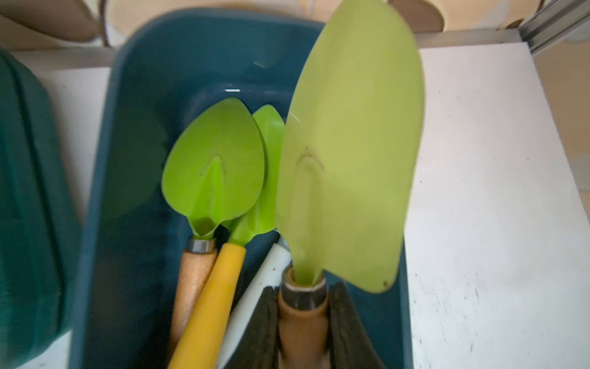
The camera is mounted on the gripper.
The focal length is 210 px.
How much farther the point at 480,103 is than the point at 118,354 from the camera: 13.4 centimeters.
